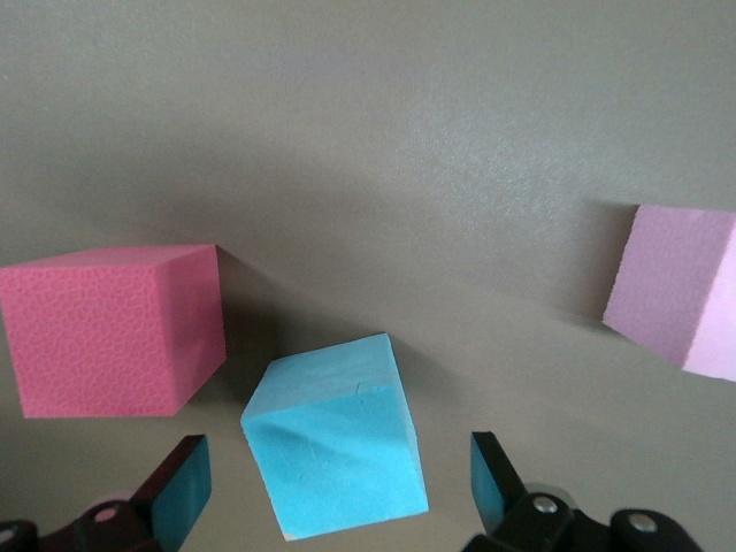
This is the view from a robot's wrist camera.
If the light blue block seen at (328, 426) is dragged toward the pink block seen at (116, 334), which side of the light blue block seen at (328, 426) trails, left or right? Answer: right
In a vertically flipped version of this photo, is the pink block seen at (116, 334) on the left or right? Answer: left
